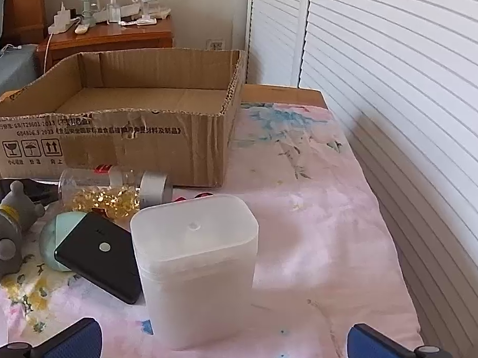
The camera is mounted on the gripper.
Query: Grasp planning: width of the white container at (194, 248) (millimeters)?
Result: 60 mm
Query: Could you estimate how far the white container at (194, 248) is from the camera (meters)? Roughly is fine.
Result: 0.19 m
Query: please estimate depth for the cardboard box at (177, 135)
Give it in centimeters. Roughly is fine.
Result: 32 cm
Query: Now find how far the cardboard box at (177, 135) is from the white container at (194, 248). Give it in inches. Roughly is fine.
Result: 6 in
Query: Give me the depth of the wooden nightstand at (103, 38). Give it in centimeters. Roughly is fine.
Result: 111 cm
